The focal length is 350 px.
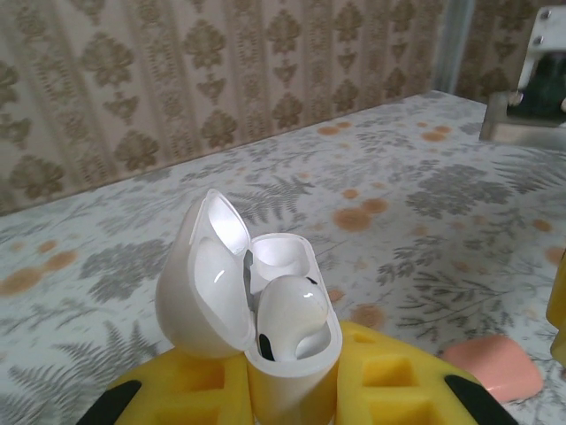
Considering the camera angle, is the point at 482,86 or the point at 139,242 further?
the point at 482,86

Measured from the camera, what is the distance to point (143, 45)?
48.6 cm

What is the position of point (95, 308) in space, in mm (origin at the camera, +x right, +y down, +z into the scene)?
(-180, 90, 323)

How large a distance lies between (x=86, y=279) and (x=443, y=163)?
0.494m

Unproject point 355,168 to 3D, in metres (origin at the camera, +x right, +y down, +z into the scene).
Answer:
(0.103, -0.066, 0.515)

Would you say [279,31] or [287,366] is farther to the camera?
[279,31]

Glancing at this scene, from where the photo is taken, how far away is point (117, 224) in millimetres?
430

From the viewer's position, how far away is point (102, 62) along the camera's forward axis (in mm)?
470

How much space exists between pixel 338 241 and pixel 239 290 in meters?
0.314

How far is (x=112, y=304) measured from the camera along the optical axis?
327 mm

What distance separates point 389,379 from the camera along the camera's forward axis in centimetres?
7.0

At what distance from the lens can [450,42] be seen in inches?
30.35

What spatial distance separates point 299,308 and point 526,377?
0.247 m

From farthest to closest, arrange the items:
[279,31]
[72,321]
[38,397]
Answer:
[279,31]
[72,321]
[38,397]

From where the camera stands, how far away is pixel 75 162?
20.18 inches

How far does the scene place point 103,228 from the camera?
0.425 meters

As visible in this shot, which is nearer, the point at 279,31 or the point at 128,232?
the point at 128,232

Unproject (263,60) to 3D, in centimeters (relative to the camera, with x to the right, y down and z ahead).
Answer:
(-3.9, -26.1, 58.9)

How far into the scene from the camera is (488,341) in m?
0.255

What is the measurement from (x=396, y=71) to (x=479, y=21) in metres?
0.195

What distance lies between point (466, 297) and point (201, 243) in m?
0.306

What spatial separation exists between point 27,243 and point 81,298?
13.9 cm

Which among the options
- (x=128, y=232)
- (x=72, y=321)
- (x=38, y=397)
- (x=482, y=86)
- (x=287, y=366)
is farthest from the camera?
(x=482, y=86)
